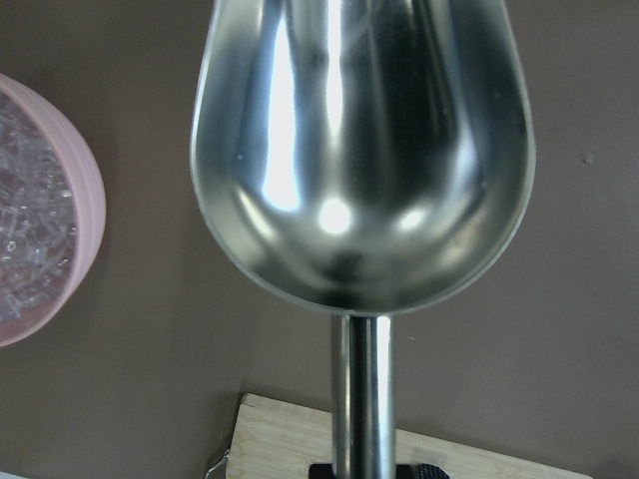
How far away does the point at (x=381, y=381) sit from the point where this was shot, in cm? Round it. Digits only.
13
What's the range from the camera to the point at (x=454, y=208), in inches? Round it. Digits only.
5
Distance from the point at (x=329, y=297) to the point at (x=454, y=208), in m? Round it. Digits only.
0.04
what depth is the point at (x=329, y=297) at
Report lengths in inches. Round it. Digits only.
5
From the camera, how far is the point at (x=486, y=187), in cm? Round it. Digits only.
13
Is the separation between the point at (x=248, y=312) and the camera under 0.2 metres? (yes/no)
no
